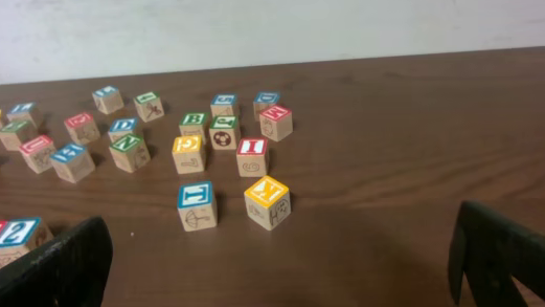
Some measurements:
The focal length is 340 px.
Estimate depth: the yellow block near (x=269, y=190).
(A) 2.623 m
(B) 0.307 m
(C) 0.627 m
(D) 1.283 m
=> (B)
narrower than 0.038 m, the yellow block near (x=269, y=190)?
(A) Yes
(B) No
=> (A)
